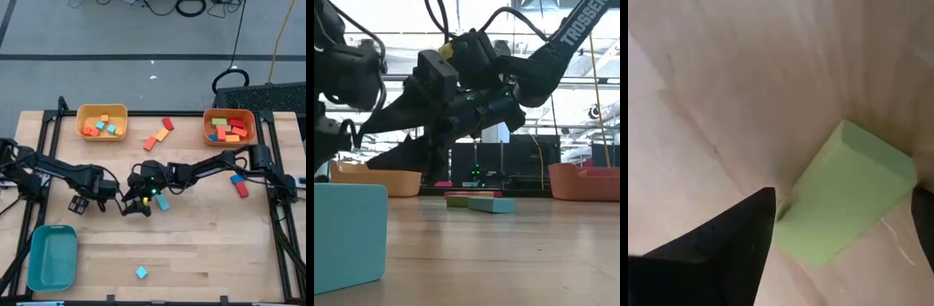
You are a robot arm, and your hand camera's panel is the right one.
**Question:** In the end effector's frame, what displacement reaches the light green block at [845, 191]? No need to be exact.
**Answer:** Left by 2 mm; up by 11 mm; back by 10 mm.

